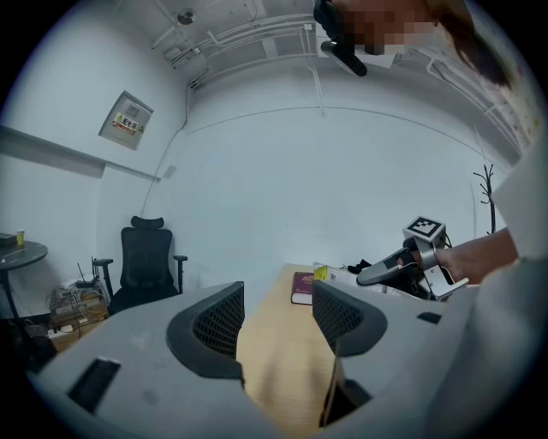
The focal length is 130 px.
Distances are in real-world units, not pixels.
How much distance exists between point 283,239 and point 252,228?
26.1 cm

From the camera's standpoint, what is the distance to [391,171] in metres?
0.78

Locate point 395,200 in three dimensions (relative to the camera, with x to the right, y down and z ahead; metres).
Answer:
(0.895, -0.139, 0.768)

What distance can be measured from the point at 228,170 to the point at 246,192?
296mm

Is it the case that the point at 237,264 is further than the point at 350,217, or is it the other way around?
the point at 237,264

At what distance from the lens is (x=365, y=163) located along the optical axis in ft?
2.74

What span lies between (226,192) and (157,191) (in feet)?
3.13

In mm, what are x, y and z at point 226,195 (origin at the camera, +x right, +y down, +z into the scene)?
(-428, -204, 1067)

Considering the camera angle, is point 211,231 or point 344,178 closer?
point 344,178

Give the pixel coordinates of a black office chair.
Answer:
(145, 256)

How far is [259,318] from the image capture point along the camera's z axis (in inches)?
12.12

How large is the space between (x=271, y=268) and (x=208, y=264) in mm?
599

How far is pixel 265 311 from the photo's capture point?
342mm

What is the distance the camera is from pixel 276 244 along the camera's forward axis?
0.94m

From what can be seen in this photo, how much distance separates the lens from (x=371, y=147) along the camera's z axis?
32.54 inches

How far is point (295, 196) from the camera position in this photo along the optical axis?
93.5cm

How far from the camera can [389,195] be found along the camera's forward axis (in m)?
0.78

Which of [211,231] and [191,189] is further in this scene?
[191,189]
